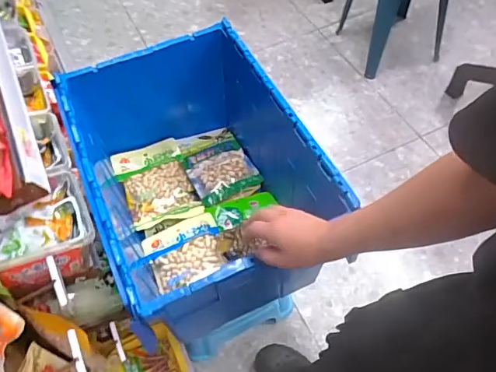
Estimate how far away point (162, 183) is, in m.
1.096
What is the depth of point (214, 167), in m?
1.154
